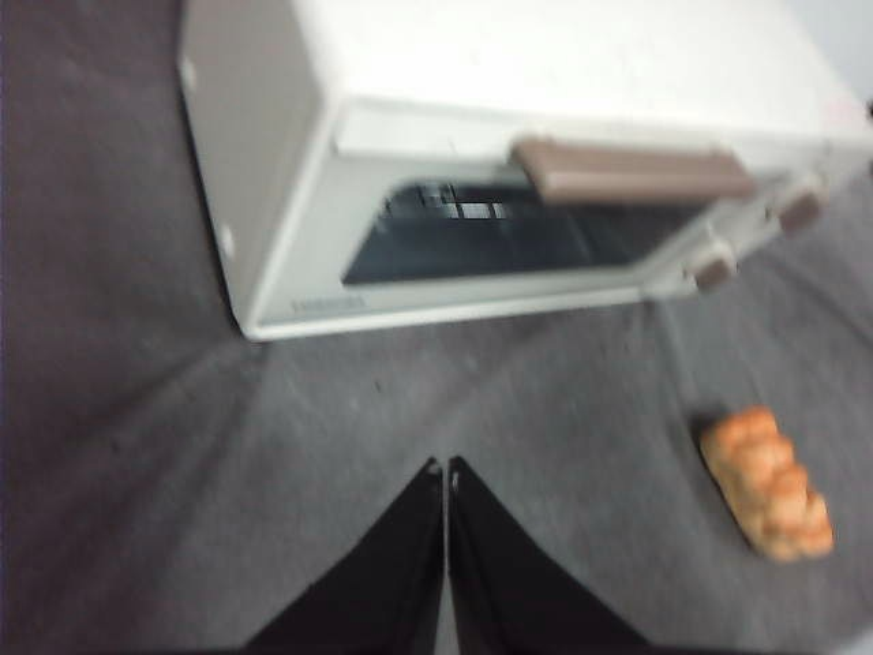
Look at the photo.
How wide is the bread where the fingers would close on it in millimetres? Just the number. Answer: 57
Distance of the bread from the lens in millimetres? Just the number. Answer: 414
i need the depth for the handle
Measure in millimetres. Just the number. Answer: 248
